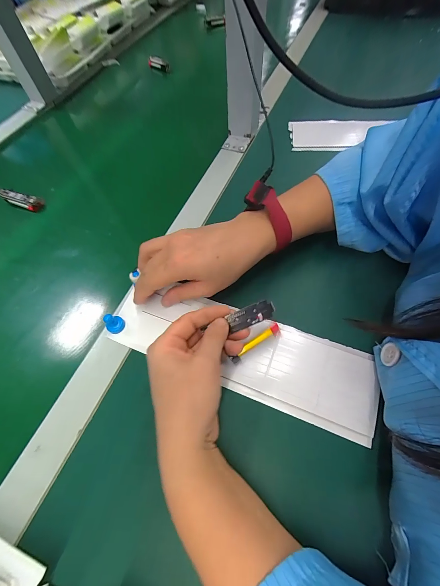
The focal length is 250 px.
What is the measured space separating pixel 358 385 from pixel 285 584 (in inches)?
5.81

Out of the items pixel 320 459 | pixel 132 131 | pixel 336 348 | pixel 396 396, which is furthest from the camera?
pixel 132 131

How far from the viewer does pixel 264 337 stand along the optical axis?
0.233 meters

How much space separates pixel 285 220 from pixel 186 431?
0.198m

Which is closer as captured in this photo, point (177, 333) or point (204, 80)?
point (177, 333)

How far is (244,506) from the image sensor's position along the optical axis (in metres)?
0.159

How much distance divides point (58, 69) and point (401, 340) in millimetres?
859

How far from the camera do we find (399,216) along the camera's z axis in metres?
0.235

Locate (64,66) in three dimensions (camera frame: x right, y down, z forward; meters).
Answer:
(-0.362, -0.527, 0.597)

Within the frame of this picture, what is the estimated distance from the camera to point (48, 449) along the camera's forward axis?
0.226m

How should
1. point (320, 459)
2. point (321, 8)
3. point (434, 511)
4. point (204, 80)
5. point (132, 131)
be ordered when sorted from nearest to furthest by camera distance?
point (434, 511) → point (320, 459) → point (132, 131) → point (321, 8) → point (204, 80)

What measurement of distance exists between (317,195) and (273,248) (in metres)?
0.072

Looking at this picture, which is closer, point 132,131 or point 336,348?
point 336,348

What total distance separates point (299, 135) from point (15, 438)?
0.791 m

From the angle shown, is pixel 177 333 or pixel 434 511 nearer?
pixel 434 511

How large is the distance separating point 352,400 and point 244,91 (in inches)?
19.52

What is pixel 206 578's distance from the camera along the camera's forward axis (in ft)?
0.455

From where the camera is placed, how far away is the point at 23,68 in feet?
1.600

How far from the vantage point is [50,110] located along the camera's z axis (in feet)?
1.781

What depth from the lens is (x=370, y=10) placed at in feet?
2.017

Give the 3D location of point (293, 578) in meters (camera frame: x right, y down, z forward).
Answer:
(0.040, 0.156, 0.134)

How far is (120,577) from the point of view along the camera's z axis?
7.36 inches

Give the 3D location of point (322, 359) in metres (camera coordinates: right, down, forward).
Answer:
(0.098, 0.064, 0.238)
